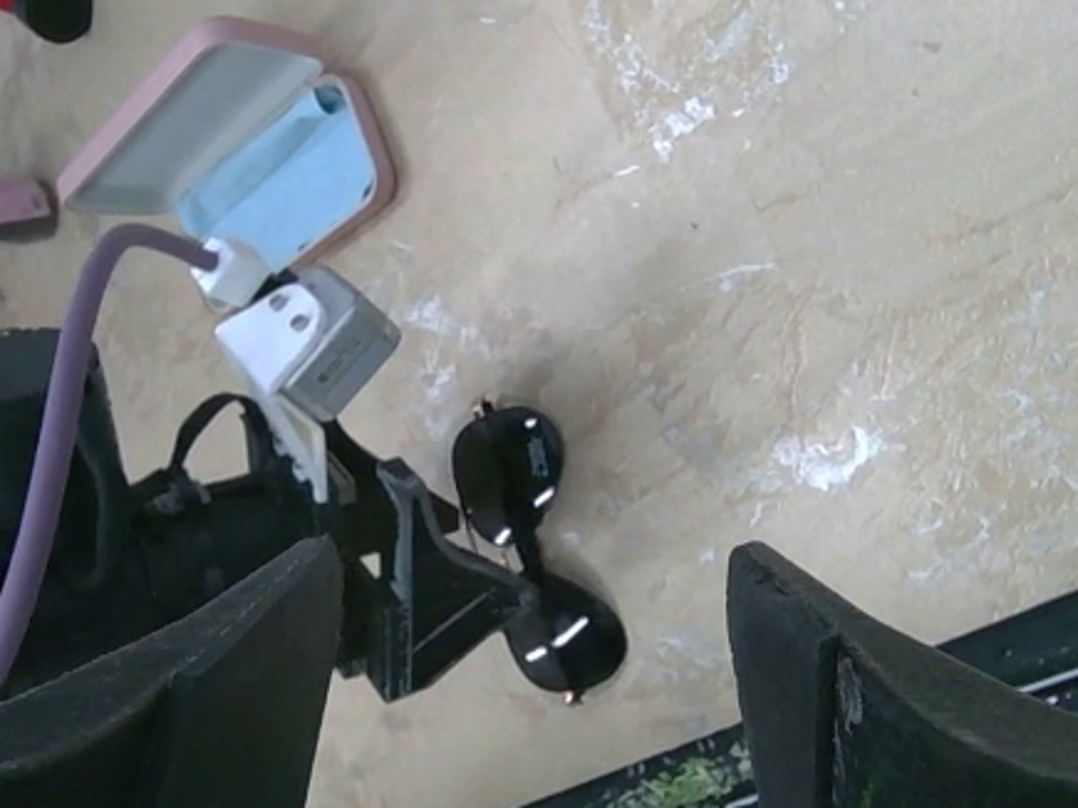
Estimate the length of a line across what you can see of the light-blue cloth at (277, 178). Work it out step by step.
Physical size ≈ 6.3 cm
Edge pixels: (249, 143), (325, 237)
Size in the image = √((325 − 249)² + (237 − 143)²) = 121 px
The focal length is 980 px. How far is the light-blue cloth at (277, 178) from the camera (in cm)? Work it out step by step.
Depth = focal length × physical size ÷ size in the image = 980 × 6.3 ÷ 121 = 51.0 cm
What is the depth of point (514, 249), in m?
0.446
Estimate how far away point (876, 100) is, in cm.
34.3
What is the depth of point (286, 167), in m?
0.514
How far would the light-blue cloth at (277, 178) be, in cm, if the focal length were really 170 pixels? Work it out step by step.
Depth = focal length × physical size ÷ size in the image = 170 × 6.3 ÷ 121 = 8.9 cm
